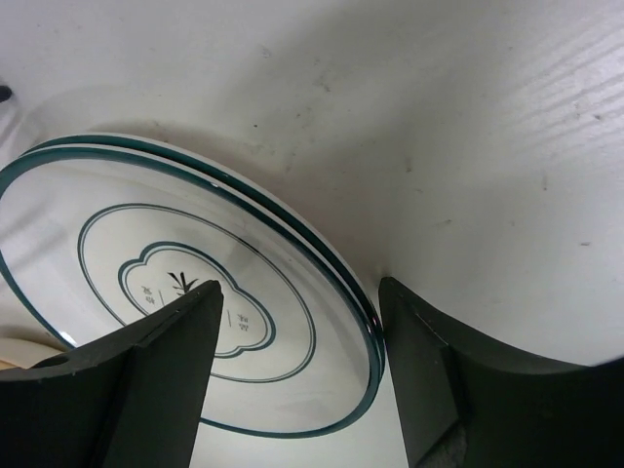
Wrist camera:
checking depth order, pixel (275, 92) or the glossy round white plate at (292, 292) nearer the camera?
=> pixel (275, 92)
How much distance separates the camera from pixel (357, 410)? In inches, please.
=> 7.6
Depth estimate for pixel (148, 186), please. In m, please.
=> 0.139
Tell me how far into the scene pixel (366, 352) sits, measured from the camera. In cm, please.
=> 16.3
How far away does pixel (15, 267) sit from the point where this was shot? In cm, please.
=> 18.8
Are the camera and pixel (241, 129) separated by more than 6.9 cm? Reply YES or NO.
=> YES.
